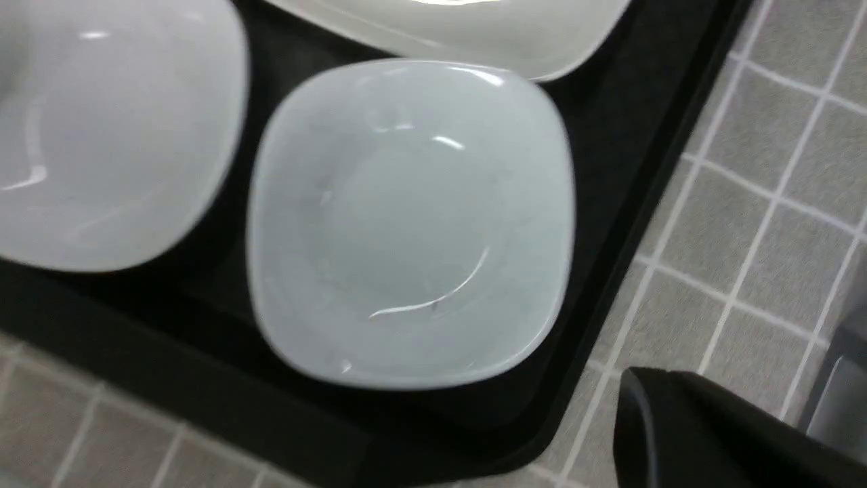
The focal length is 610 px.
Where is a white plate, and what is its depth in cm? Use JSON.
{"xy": [410, 222], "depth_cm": 26.0}
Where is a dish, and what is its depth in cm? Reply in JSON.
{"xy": [534, 38], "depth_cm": 25.9}
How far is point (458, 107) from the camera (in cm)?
25.4
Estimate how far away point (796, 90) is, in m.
0.27
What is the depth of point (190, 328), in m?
0.24
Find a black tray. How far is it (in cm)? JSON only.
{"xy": [149, 324], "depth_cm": 23.9}
